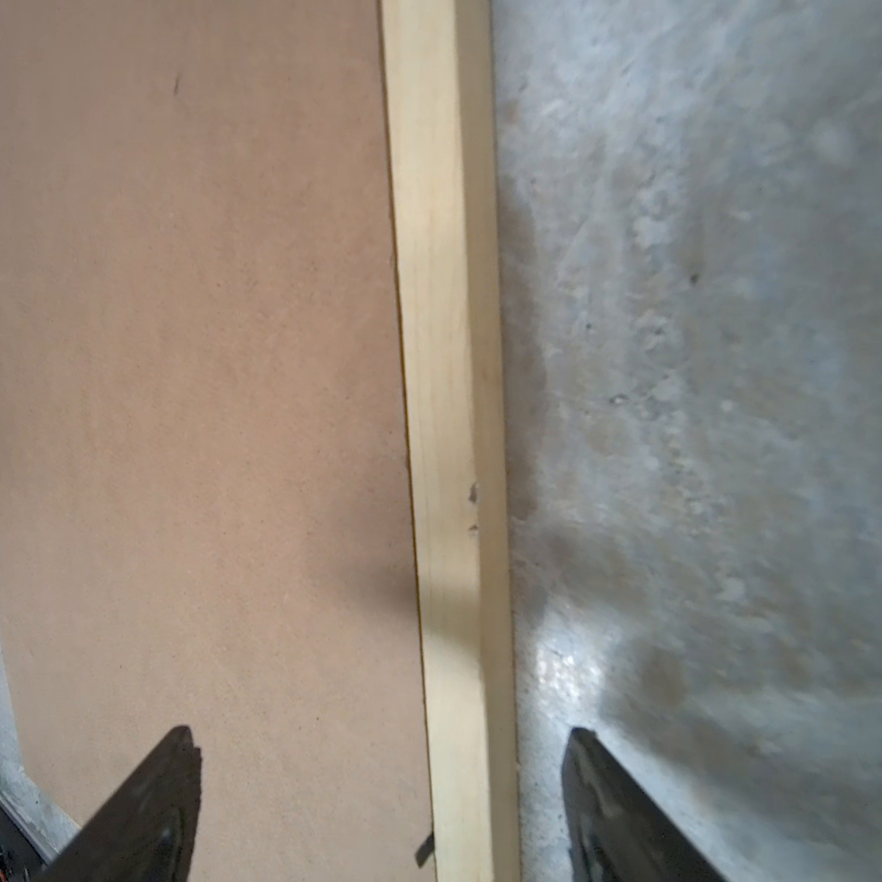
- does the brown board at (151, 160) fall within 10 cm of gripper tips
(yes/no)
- No.
